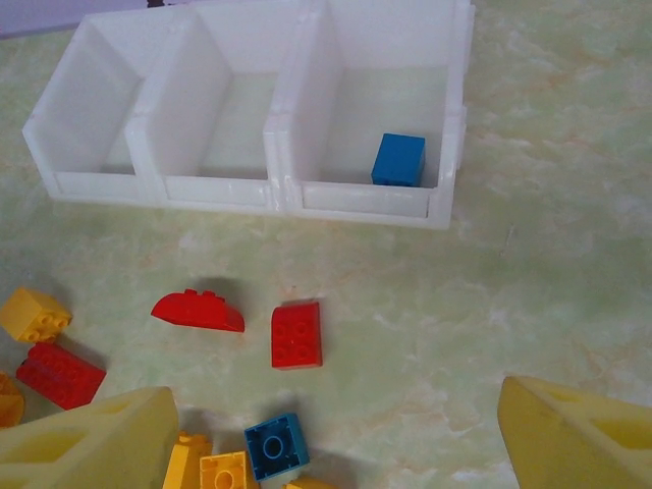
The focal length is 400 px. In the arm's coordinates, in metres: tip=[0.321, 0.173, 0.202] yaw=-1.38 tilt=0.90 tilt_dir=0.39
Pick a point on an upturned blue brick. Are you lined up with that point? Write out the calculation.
Upturned blue brick: at (275, 446)
Spot straight below the gripper: (406, 418)
Offset right in the image ~ -0.085 m
Offset up in the image ~ -0.015 m
Image right, in the arm's axes = (cos(yaw), sin(yaw)) = (cos(-1.38), sin(-1.38)) = (0.190, -0.982)
Image up, in the arm's axes = (-sin(yaw), cos(yaw)) = (0.982, 0.190)
Move = offset right * image right + offset up * image up = -0.085 * (0.190, -0.982) + (-0.015) * (0.982, 0.190) = (-0.031, 0.081) m
New position = tip + move = (0.321, 0.173) + (-0.031, 0.081) = (0.290, 0.254) m
Distance to move = sqrt((-0.031)**2 + 0.081**2) = 0.087 m
Lined up (within 0.02 m)? 0.087 >= 0.02, so no
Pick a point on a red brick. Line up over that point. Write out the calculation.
Red brick: at (296, 334)
Spot straight below the gripper: (406, 418)
Offset right in the image ~ -0.068 m
Offset up in the image ~ 0.055 m
Image right, in the arm's axes = (cos(yaw), sin(yaw)) = (cos(-1.38), sin(-1.38)) = (0.190, -0.982)
Image up, in the arm's axes = (-sin(yaw), cos(yaw)) = (0.982, 0.190)
Move = offset right * image right + offset up * image up = -0.068 * (0.190, -0.982) + 0.055 * (0.982, 0.190) = (0.041, 0.077) m
New position = tip + move = (0.321, 0.173) + (0.041, 0.077) = (0.362, 0.250) m
Distance to move = sqrt(0.041**2 + 0.077**2) = 0.087 m
Lined up before the move (within 0.02 m)? 0.087 >= 0.02, so no
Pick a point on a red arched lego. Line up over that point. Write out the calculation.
Red arched lego: at (199, 312)
Spot straight below the gripper: (406, 418)
Offset right in the image ~ -0.140 m
Offset up in the image ~ 0.074 m
Image right, in the arm's axes = (cos(yaw), sin(yaw)) = (cos(-1.38), sin(-1.38)) = (0.190, -0.982)
Image up, in the arm's axes = (-sin(yaw), cos(yaw)) = (0.982, 0.190)
Move = offset right * image right + offset up * image up = -0.140 * (0.190, -0.982) + 0.074 * (0.982, 0.190) = (0.046, 0.152) m
New position = tip + move = (0.321, 0.173) + (0.046, 0.152) = (0.367, 0.325) m
Distance to move = sqrt(0.046**2 + 0.152**2) = 0.159 m
Lined up before the move (within 0.02 m)? 0.159 >= 0.02, so no
